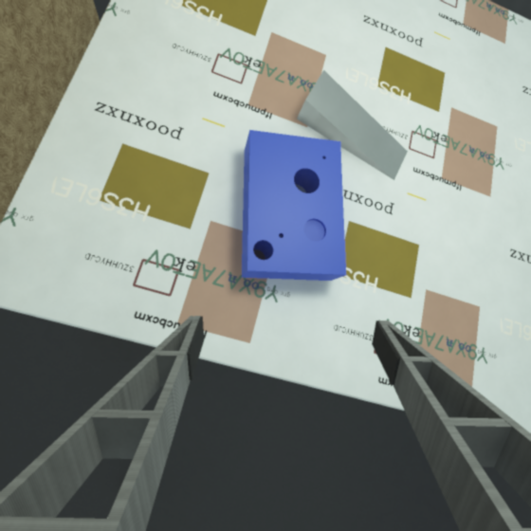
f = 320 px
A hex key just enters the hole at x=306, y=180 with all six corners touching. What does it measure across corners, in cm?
3.0

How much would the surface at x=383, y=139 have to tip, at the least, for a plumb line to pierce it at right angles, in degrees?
13

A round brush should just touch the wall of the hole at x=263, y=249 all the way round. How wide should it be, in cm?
2.1

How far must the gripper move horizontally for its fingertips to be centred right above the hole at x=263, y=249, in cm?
8.4

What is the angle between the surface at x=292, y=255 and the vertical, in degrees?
90

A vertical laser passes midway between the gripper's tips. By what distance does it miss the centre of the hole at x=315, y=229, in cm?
13.4

